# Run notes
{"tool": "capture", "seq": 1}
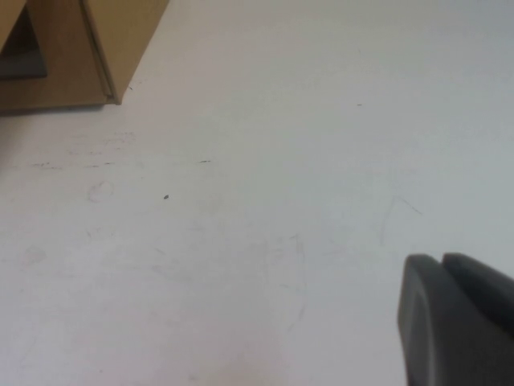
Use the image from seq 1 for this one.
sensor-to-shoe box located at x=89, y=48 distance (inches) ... 16.9
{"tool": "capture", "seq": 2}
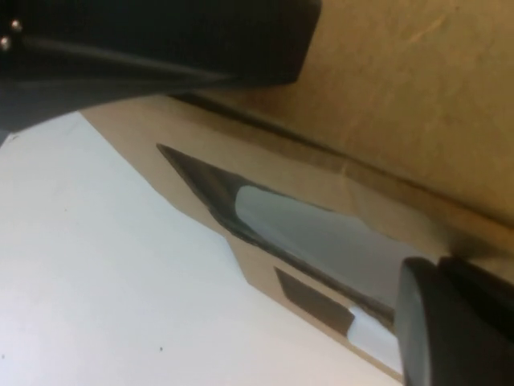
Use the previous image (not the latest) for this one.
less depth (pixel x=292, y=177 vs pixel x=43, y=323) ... pixel x=43, y=323
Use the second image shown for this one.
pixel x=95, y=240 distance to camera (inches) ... 20.3
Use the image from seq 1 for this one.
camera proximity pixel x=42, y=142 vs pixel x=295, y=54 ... pixel x=42, y=142
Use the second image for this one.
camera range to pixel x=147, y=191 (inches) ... 20.8
